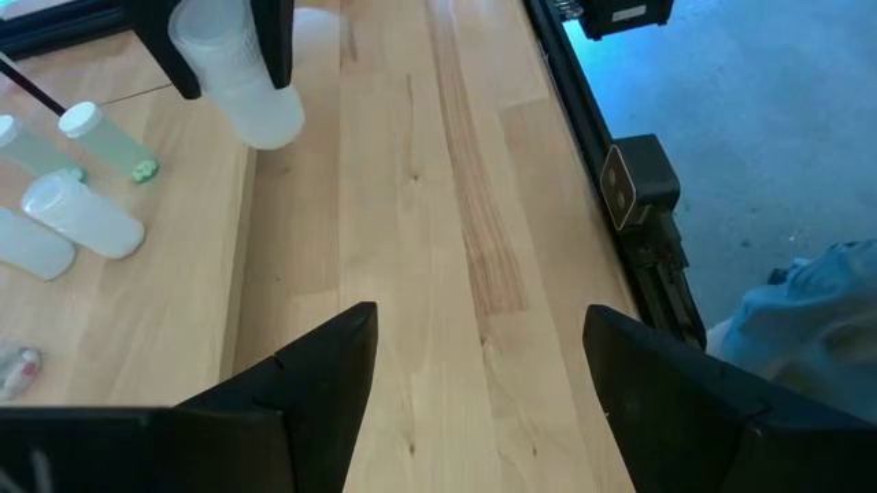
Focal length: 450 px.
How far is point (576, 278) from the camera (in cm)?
28.9
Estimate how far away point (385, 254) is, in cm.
32.5
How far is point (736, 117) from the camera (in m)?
1.29
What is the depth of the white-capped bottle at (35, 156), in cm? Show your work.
Physical size ≈ 2.7 cm
Opposite edges: (25, 169), (47, 141)
Size in the image = √((47 − 25)² + (169 − 141)²) = 36 px
Distance from the camera = focal length × physical size ÷ size in the image = 450 × 2.7 ÷ 36 = 33.8 cm
